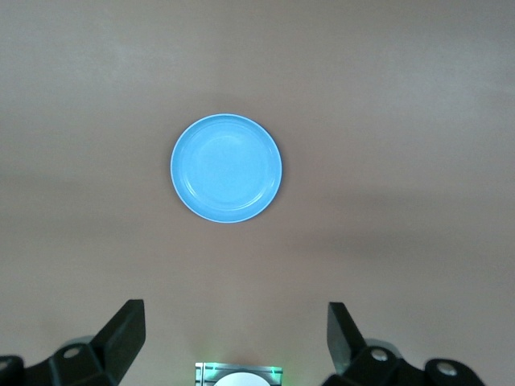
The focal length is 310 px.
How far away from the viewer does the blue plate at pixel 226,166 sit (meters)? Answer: 0.575
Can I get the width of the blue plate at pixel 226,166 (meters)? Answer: 0.198
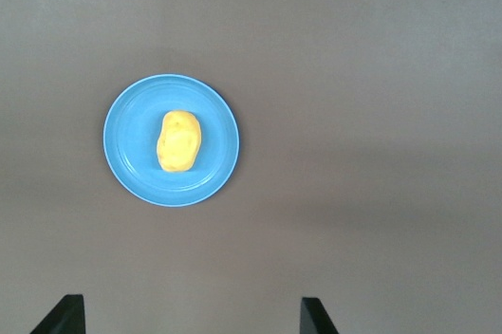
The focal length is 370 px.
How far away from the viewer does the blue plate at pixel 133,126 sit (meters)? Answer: 0.550
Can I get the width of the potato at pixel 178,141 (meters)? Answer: 0.056
